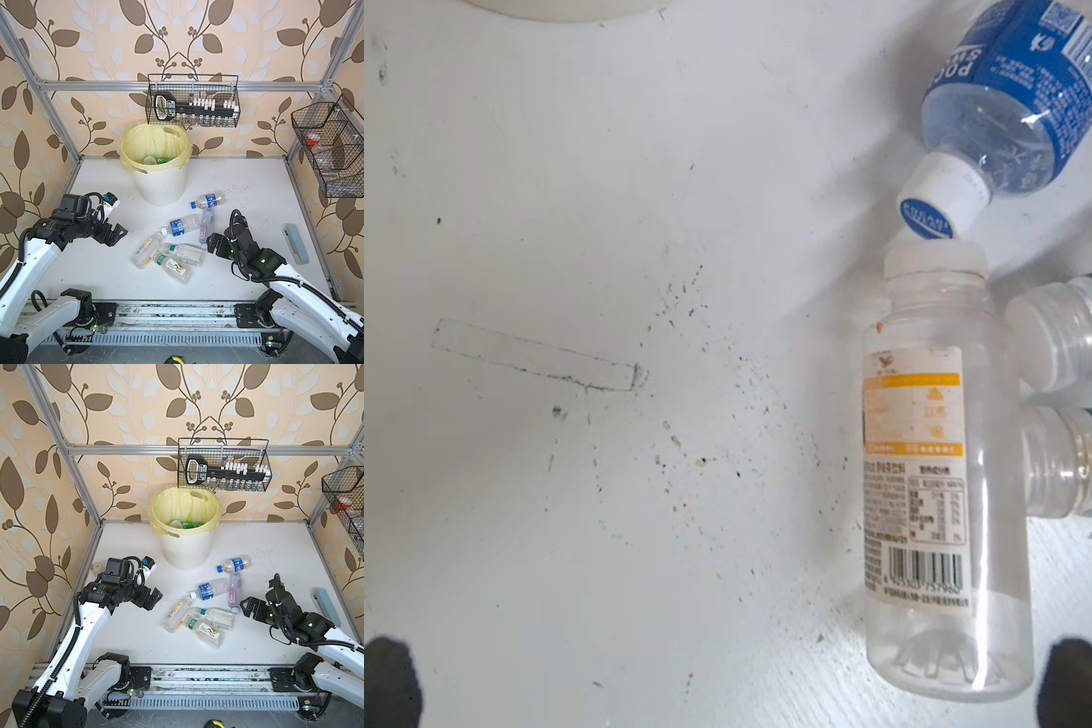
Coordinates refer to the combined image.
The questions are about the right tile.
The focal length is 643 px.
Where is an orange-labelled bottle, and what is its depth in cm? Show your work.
Position in the image: (932, 477)
Edge pixels: (862, 472), (1024, 466)
Size in the image = sqrt((1024 - 862)**2 + (472 - 466)**2) = 162 px
Actual size ~ 5.6 cm
Distance = focal length * actual size / size in the image = 643 * 5.6 / 162 = 22.2 cm
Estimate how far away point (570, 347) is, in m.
0.270
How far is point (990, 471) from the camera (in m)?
0.220
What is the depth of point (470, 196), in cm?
27.7
